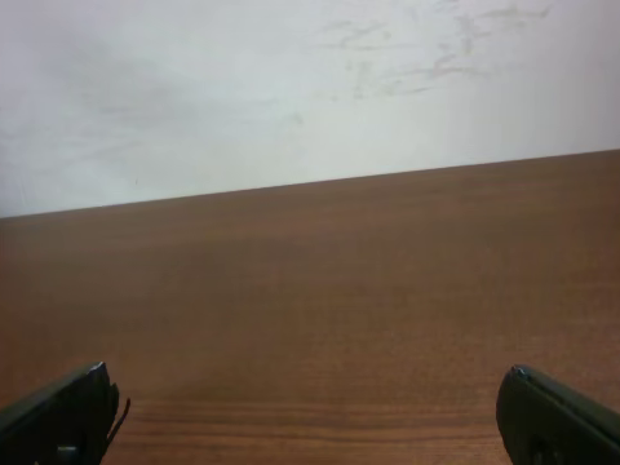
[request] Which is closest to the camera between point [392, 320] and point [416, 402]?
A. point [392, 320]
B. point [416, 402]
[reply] B
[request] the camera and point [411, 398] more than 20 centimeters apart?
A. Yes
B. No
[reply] A
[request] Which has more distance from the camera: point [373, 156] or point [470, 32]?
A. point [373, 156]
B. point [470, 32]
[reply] A
